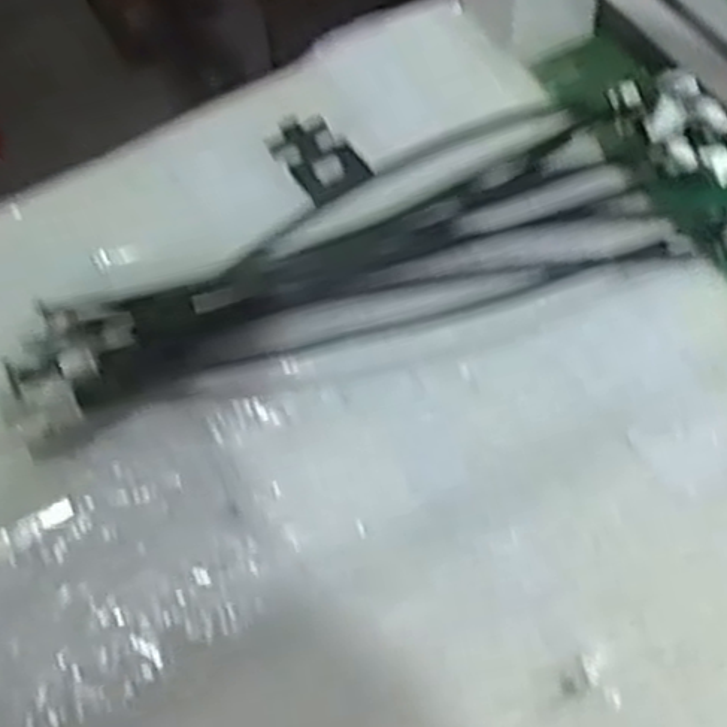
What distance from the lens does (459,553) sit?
323 mm

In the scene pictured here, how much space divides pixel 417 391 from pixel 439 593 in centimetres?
6.9

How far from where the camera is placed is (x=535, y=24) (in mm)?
431

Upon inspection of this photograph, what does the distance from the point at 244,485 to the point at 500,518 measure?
7.8cm

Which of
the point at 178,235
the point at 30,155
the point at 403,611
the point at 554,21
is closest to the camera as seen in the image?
the point at 403,611

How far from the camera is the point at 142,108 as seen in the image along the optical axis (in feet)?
6.197

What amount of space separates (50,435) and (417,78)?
0.647 ft

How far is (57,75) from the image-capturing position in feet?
5.788

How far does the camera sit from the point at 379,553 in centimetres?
32.6

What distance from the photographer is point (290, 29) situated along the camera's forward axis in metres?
1.407

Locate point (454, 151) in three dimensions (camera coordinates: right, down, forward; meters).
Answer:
(0.033, -0.077, 0.413)

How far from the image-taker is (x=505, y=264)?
381mm

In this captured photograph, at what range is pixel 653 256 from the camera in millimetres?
379

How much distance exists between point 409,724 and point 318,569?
0.051 metres

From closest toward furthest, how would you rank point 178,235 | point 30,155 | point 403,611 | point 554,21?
point 403,611 < point 178,235 < point 554,21 < point 30,155

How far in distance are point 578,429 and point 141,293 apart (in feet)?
0.482

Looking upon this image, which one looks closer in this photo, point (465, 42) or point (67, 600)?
point (67, 600)

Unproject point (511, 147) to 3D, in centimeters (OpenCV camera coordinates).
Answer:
(5.3, -7.8, 41.1)

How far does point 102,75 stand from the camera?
1834mm

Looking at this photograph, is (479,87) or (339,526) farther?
(479,87)

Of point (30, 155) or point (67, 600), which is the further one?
point (30, 155)

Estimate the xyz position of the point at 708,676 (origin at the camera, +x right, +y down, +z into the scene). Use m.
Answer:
(0.091, 0.083, 0.299)
